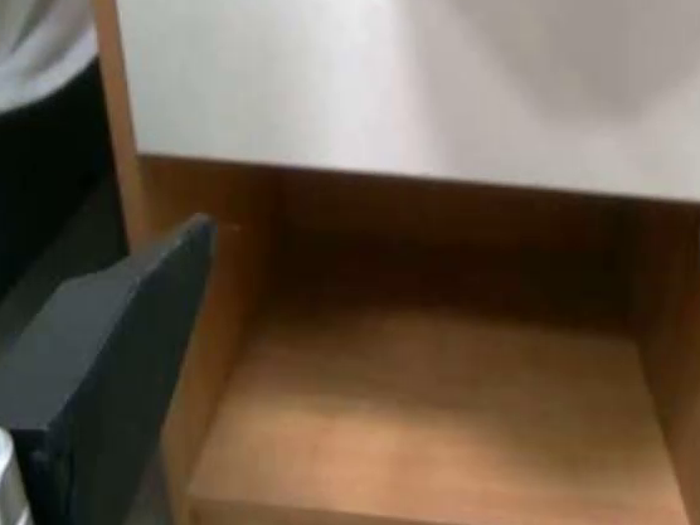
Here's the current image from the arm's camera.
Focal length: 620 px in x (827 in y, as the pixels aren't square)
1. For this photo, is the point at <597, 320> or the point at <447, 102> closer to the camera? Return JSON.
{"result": "point at <447, 102>"}
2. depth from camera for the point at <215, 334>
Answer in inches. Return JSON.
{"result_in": 19.9}
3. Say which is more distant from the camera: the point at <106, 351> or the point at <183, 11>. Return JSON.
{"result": "point at <183, 11>"}
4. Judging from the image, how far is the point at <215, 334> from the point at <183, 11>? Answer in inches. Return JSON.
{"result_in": 9.4}
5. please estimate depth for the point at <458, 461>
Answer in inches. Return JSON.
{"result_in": 19.0}
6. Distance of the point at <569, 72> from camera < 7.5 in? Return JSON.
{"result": false}
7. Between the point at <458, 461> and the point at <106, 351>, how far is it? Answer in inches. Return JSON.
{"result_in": 16.7}
